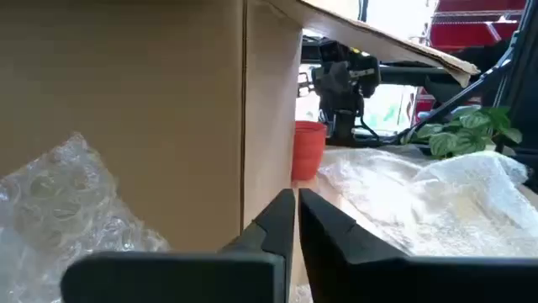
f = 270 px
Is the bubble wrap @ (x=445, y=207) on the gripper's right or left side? right
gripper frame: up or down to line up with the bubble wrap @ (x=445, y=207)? down
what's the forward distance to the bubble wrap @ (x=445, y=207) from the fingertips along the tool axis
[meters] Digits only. 0.264
